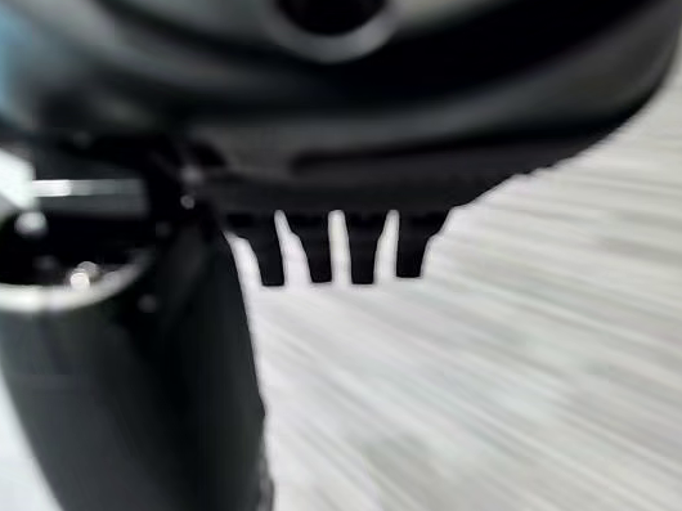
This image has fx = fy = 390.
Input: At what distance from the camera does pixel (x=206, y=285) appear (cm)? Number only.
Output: 7.7
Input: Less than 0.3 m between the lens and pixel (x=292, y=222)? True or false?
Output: True
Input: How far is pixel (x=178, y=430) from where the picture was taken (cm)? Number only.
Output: 7.7
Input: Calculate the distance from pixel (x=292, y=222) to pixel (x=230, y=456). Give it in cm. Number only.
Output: 7.5
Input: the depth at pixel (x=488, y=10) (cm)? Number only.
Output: 6.3
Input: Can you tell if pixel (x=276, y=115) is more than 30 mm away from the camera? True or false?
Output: True
